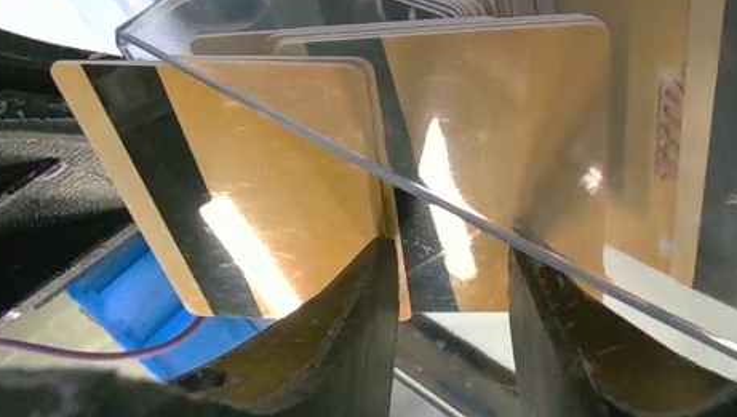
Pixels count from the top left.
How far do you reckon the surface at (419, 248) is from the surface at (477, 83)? 4.3cm
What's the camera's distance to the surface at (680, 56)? 11.1cm
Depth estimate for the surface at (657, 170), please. 13.5cm
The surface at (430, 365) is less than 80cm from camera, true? Yes
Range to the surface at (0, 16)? 56.3cm
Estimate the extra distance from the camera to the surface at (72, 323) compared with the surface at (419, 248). 69.3cm
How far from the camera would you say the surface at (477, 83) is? 10.2cm
